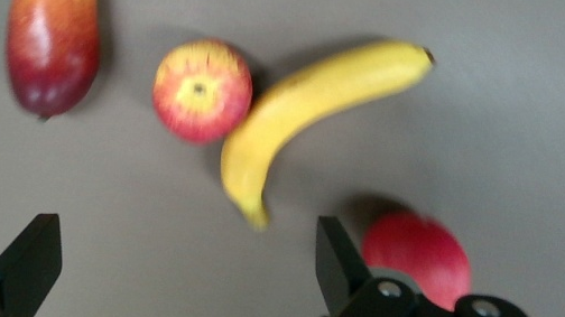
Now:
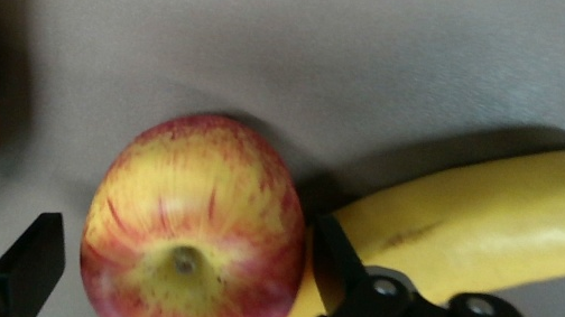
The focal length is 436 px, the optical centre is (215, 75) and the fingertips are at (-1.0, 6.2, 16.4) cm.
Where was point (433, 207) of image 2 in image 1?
[311, 70]
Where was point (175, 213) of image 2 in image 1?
[193, 66]
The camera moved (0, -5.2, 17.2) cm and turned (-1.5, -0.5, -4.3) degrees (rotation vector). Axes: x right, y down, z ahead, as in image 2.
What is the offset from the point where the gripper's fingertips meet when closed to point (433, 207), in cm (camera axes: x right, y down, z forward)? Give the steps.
Match in image 1: (311, 70)
Lens distortion: small
Corrected for the turn = (311, 70) rotated by (1.5, 0.5, 4.3) degrees = (316, 66)
Disparity in y = 66 − 207 = -141 px
Pixels from centre = 66 − 75 = -9 px
Depth = (focal length × move down − pixels from centre × move ahead) / disparity = (436 × (-5.2) − (-9) × 17.2) / (-141) = (-2267.2 − (-154.8)) / (-141) = -2112.4 / (-141) = 15.0 cm
Right of the camera = (x − centre x) × depth / focal length = (433 − 215) × 15.0 / 436 = 7.5 cm
Down from the camera = (y − centre y) × depth / focal length = (207 − 75) × 15.0 / 436 = 4.5 cm
From the fingertips = (right, down, depth) − fingertips = (7.5, 4.5, 15.0) − (-1.0, 6.2, 16.4) = (8.5, -1.7, -1.4) cm
Between the fingers? no
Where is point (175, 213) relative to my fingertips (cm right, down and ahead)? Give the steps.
Match in image 1: (193, 66)
Lens distortion: small
Corrected for the turn = (193, 66) rotated by (1.5, 0.5, 4.3) degrees = (198, 53)
Disparity in y = 53 − 213 = -160 px
Pixels from centre = 53 − 75 = -22 px
Depth = (focal length × move down − pixels from centre × move ahead) / disparity = (436 × (-5.2) − (-22) × 17.2) / (-160) = (-2267.2 − (-378.4)) / (-160) = -1888.8 / (-160) = 11.8 cm
Right of the camera = (x − centre x) × depth / focal length = (175 − 215) × 11.8 / 436 = -1.1 cm
Down from the camera = (y − centre y) × depth / focal length = (213 − 75) × 11.8 / 436 = 3.7 cm
From the fingertips = (right, down, depth) − fingertips = (-1.1, 3.7, 11.8) − (-1.0, 6.2, 16.4) = (-0.1, -2.5, -4.6) cm
Between the fingers? no
